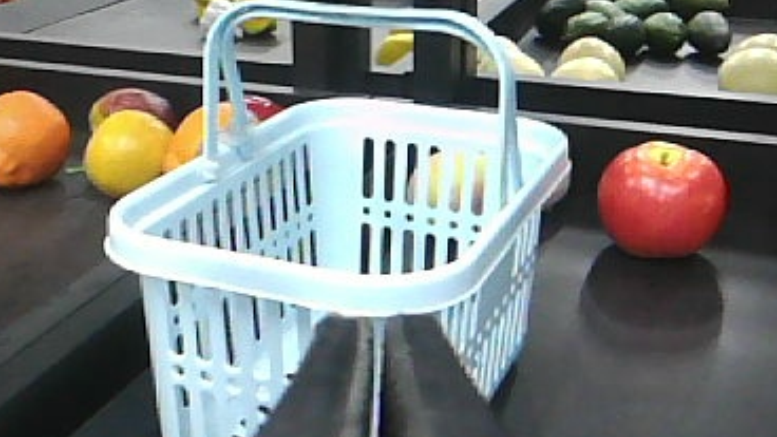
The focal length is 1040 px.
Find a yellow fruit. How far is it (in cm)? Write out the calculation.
Position in the image: (129, 144)
Edges: (93, 184), (158, 120)
Apparent size = √((158 - 93)² + (184 - 120)²) = 91 px
Actual size ≈ 8.1 cm
Depth = focal length × actual size / apparent size = 1040 × 8.1 / 91 = 92.6 cm
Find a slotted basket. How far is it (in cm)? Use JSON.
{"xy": [326, 207], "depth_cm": 74.6}
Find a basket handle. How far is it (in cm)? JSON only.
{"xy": [218, 68], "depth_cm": 60.9}
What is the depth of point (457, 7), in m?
1.014
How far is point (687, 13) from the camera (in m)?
1.624
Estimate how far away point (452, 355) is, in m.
0.104
